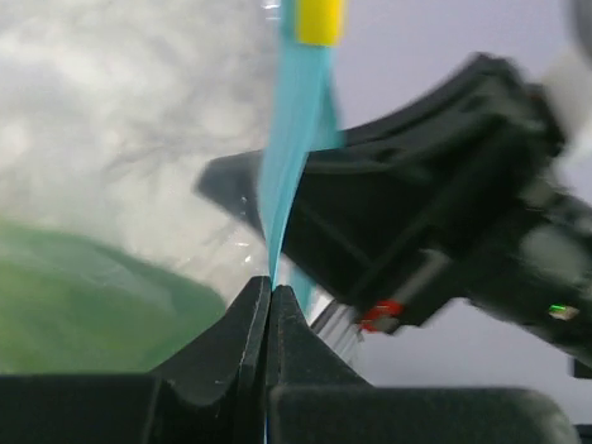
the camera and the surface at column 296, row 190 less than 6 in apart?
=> no
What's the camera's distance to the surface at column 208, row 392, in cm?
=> The range from the camera to the surface at column 208, row 392 is 6.7 cm.
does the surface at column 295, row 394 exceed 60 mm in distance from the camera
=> no
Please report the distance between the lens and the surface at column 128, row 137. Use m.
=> Along the camera's viewing axis, the surface at column 128, row 137 is 0.493 m out.
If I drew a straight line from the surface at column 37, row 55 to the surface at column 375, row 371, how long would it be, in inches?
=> The surface at column 375, row 371 lies at a distance from the surface at column 37, row 55 of about 28.8 in.
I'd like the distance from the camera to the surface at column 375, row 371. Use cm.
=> The z-distance from the camera to the surface at column 375, row 371 is 89.9 cm.
